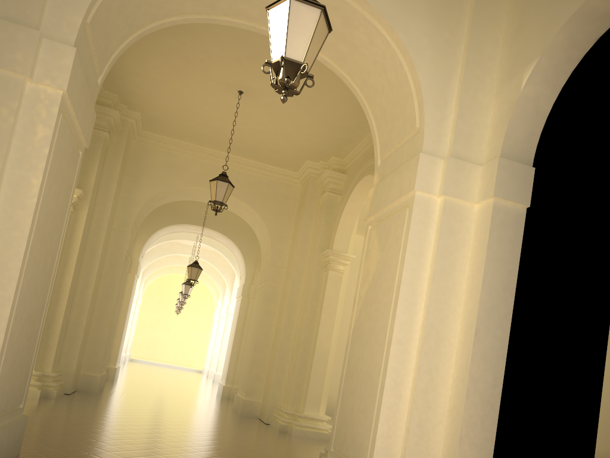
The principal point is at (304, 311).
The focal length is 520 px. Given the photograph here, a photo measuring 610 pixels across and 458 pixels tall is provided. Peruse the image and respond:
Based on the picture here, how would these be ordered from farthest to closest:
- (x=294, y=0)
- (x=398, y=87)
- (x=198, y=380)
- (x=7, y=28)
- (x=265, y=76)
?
(x=198, y=380) → (x=265, y=76) → (x=398, y=87) → (x=7, y=28) → (x=294, y=0)

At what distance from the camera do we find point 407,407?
5490 mm

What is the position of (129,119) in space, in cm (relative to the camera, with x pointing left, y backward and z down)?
(406, -1208, -446)

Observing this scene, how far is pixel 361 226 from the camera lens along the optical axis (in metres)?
18.4

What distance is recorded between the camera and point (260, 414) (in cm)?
1339

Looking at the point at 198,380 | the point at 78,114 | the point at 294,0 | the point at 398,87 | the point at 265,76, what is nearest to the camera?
the point at 294,0

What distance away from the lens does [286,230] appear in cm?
1407

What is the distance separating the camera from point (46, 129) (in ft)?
15.5

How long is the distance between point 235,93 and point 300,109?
1.33 meters

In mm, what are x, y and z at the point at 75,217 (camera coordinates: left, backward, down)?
(4859, -11039, -2007)

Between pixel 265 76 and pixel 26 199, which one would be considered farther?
pixel 265 76

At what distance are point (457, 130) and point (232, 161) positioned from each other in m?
8.95

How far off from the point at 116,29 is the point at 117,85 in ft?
18.8

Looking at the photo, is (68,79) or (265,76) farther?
(265,76)

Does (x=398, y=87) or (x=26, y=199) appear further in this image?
(x=398, y=87)

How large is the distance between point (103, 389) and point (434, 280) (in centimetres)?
1093

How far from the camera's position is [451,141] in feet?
18.8

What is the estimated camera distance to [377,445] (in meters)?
5.38

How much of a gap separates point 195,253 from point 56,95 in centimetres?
2233

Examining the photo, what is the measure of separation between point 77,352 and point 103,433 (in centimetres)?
439

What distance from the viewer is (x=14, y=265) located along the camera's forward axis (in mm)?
4587

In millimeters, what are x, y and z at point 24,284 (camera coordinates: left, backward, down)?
(2590, -4810, -254)

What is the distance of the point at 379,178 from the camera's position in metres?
6.88
